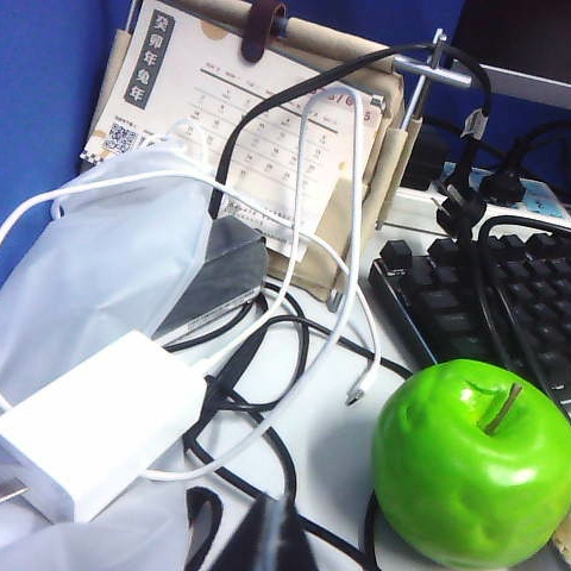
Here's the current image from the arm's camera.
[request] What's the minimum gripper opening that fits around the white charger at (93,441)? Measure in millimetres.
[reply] The span of the white charger at (93,441) from edge to edge is 49 mm.
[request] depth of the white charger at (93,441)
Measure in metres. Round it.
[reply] Seen from the camera, the white charger at (93,441) lies at a depth of 0.19 m.
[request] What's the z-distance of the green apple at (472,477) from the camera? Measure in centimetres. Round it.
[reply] The camera is separated from the green apple at (472,477) by 19 cm.
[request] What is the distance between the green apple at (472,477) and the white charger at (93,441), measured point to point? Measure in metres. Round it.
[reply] In the real scene, the green apple at (472,477) and the white charger at (93,441) are separated by 0.14 m, point to point.
